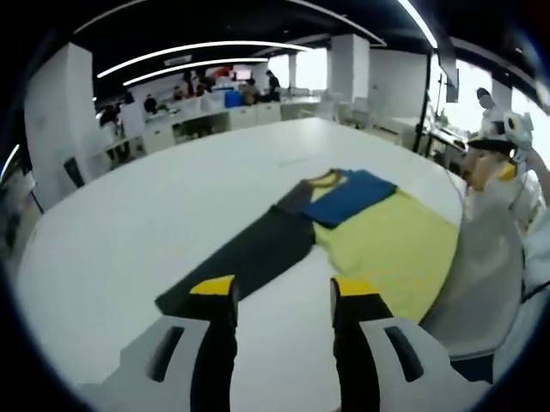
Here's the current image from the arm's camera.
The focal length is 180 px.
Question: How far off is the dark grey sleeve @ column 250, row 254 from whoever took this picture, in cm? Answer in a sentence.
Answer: Along the camera's viewing axis, the dark grey sleeve @ column 250, row 254 is 31.3 cm out.

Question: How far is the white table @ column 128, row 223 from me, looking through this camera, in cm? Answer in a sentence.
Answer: The camera is separated from the white table @ column 128, row 223 by 36.5 cm.

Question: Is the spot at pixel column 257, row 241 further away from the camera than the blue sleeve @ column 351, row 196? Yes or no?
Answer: no

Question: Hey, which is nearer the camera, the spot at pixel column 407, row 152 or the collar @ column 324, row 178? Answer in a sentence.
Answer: Comparing the spot at pixel column 407, row 152 and the collar @ column 324, row 178, the smaller distance from the camera belongs to the collar @ column 324, row 178.

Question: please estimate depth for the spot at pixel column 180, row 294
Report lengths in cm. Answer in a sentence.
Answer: The range from the camera to the spot at pixel column 180, row 294 is 23.4 cm.

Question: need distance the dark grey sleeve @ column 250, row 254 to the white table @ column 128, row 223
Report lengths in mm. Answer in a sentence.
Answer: The distance of the dark grey sleeve @ column 250, row 254 from the white table @ column 128, row 223 is about 371 mm.

